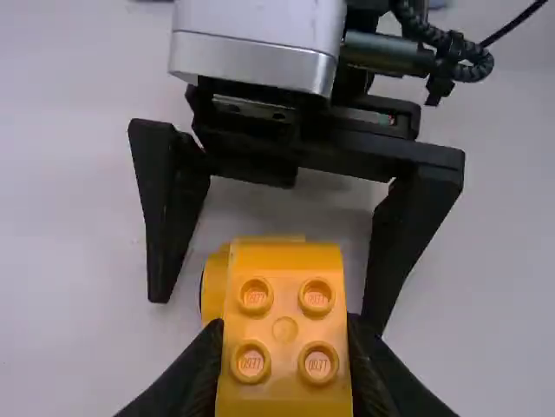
The surface at <263, 207> or the surface at <493, 306>, which one's closer?
[A] the surface at <493, 306> [B] the surface at <263, 207>

A

Is the surface at <67, 214> located more distant from the camera compared to the surface at <81, 287>?
[A] Yes [B] No

A

Give me the depth of the surface at <249, 268>.
[A] 3.7 inches [B] 7.5 inches [C] 1.8 inches

A

distance from camera to the surface at <457, 356>?
[A] 10.9 inches [B] 19.8 inches [C] 6.0 inches

C

Please tell me the depth of the surface at <388, 355> as seen from the camera.
[A] 2.7 inches [B] 5.9 inches

A

